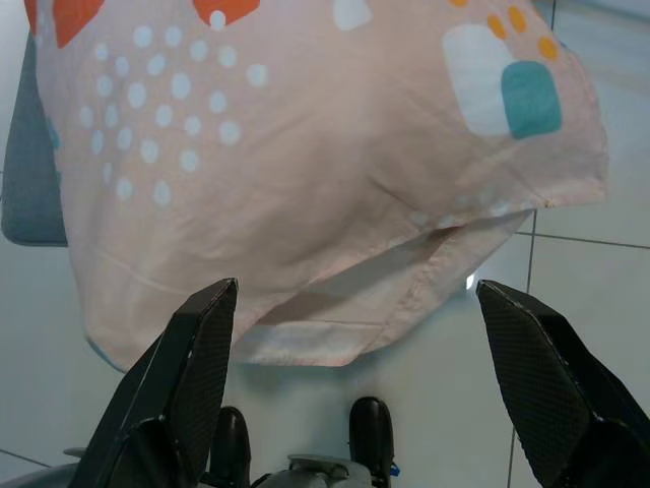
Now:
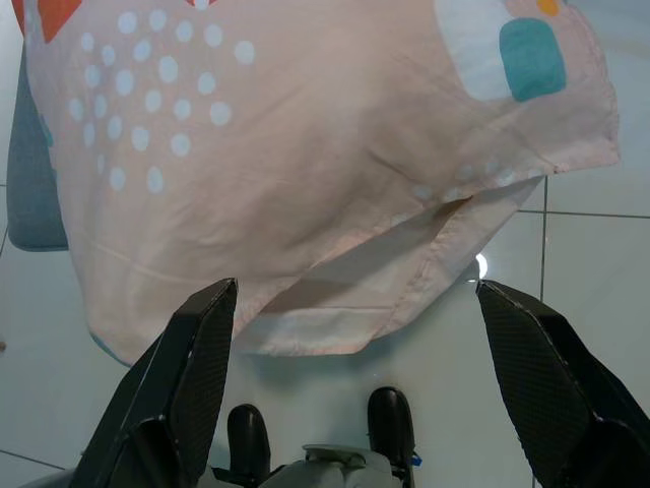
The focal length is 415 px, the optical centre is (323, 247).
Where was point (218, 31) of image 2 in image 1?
[233, 52]
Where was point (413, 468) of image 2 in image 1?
[391, 478]
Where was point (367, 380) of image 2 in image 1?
[350, 390]
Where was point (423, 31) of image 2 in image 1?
[429, 66]
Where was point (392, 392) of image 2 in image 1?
[375, 403]
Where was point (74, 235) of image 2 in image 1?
[75, 238]
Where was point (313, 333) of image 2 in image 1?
[303, 346]
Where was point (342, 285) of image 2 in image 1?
[335, 300]
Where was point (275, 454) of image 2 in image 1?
[255, 459]
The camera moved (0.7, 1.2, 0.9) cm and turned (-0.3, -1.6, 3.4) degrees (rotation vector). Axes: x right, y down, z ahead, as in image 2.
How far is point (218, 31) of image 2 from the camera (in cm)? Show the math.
Match in image 1: (233, 52)
Lens distortion: small
Without the rotation = (233, 52) rotated by (0.3, 1.6, -3.4) degrees = (233, 56)
Parallax in y = 56 − 31 = 25 px
Pixels from centre = 56 − 247 = -191 px
Depth = (focal length × move down − pixels from centre × move ahead) ÷ parallax = (415 × 1.2 − (-191) × 0.9) ÷ 25 = (498 − (-171.9)) ÷ 25 = 669.9 ÷ 25 = 26.8 cm
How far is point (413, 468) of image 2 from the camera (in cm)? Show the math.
Match in image 1: (391, 478)
Lens distortion: small
Without the rotation = (391, 478) rotated by (0.3, 1.6, -3.4) degrees = (416, 472)
Parallax in y = 472 − 468 = 4 px, too small to triangulate
Estimated depth ≈ 70.0 cm
